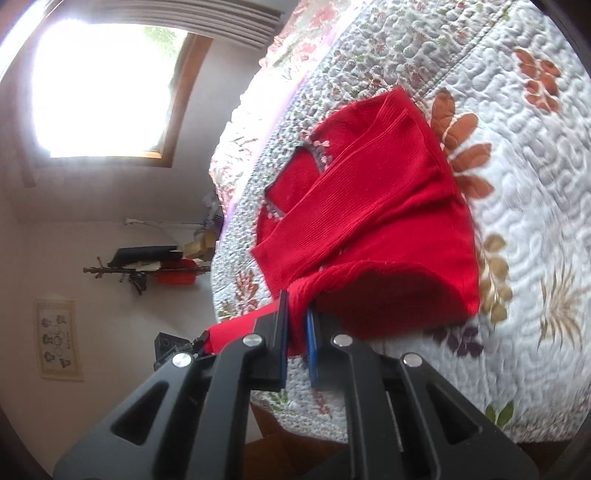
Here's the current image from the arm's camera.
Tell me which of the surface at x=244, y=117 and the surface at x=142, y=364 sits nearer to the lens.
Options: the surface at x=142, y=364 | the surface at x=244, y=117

the surface at x=244, y=117

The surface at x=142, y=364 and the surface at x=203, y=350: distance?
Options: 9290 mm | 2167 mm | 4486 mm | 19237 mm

2167 mm

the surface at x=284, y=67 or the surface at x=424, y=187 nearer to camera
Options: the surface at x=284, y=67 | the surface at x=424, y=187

the surface at x=424, y=187

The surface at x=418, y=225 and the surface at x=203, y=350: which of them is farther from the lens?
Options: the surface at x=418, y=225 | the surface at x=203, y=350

the surface at x=203, y=350

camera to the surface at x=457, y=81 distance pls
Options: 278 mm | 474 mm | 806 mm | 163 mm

163 mm

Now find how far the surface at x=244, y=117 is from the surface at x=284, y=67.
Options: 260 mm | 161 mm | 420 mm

420 mm

